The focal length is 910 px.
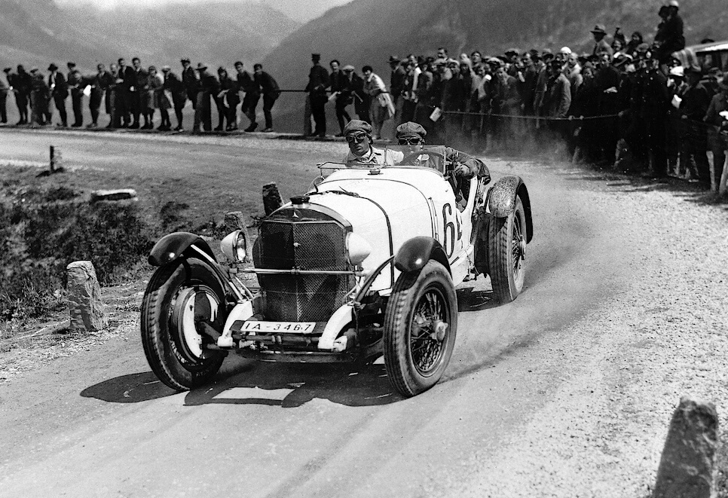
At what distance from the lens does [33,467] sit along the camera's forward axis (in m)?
6.11

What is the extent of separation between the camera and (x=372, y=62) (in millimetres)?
58611

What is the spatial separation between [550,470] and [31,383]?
4829mm

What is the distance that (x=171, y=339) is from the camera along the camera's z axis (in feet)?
23.5

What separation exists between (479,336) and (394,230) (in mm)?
1541

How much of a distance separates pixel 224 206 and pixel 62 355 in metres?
7.86

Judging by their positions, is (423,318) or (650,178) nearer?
(423,318)

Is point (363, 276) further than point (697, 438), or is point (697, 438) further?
point (363, 276)

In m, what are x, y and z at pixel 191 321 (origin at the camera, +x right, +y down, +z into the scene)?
(-1.39, 0.58, 7.33)

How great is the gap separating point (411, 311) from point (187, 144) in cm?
1935

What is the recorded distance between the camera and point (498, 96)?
19.7 meters

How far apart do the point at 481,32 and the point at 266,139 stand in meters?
30.2

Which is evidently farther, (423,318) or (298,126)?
(298,126)

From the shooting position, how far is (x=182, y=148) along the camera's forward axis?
2438 cm

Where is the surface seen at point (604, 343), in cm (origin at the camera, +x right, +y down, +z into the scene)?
(210, 83, 790)

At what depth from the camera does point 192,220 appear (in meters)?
16.3

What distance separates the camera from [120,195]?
18.5 meters

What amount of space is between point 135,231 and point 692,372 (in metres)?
11.6

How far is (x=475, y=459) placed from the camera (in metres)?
5.77

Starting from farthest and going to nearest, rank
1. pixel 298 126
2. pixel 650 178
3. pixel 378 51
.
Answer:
pixel 378 51, pixel 298 126, pixel 650 178

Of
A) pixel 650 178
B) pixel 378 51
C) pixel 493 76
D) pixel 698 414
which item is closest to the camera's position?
pixel 698 414

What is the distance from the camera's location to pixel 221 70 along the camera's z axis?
26790 mm

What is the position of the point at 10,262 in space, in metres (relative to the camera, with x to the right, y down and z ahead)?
(-6.54, 0.25, 16.93)
